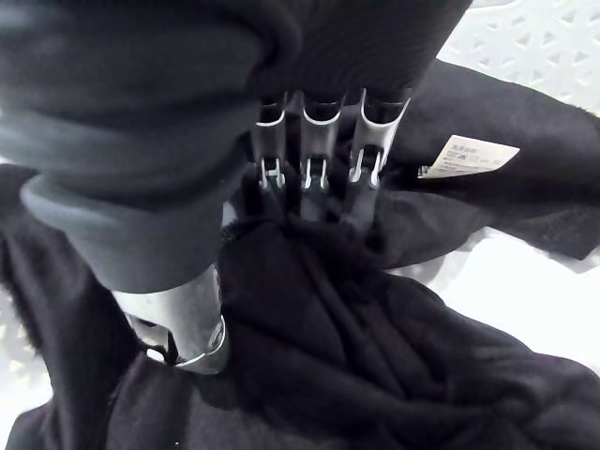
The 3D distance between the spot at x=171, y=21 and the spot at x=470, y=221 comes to 16 cm.
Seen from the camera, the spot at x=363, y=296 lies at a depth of 14 cm.
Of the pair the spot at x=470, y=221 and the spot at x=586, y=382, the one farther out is the spot at x=470, y=221.
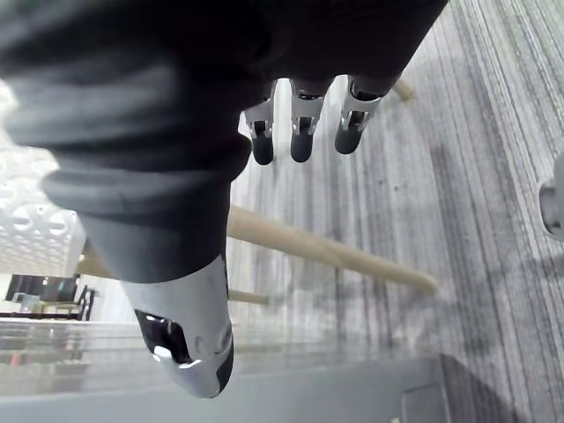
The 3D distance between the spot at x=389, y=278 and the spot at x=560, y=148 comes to 26 cm.
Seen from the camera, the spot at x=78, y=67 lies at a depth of 4 cm.
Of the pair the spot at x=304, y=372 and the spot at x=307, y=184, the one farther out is the spot at x=307, y=184.
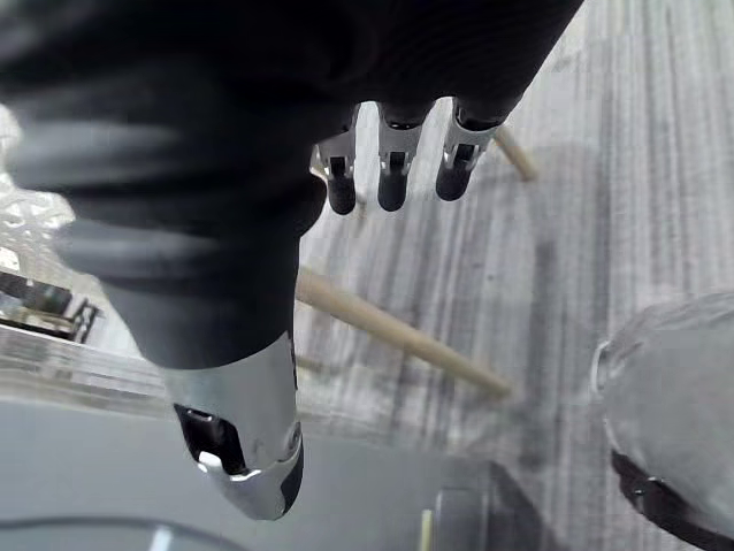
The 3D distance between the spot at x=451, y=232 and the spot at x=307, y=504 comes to 52 cm.
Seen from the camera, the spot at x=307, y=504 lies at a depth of 25 cm.
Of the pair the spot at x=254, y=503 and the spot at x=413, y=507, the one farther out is the spot at x=413, y=507.
